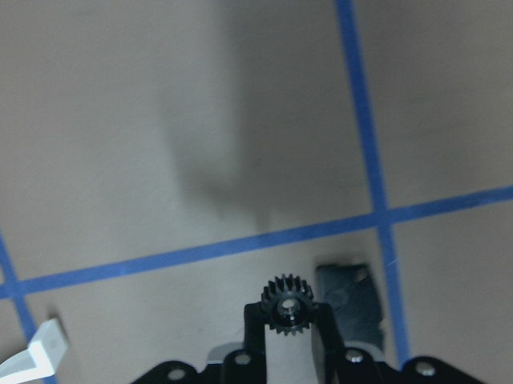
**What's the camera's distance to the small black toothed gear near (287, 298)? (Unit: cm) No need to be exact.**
15 centimetres.

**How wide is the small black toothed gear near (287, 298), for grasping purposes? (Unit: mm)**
20 millimetres.

